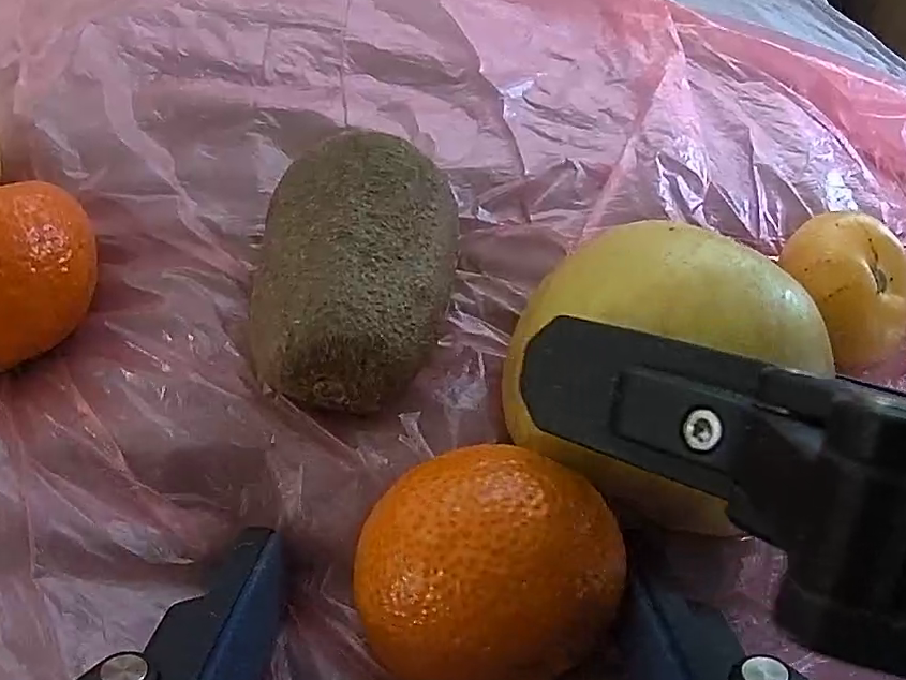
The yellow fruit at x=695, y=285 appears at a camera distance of 11.1cm.
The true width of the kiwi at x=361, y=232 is 3.9cm.
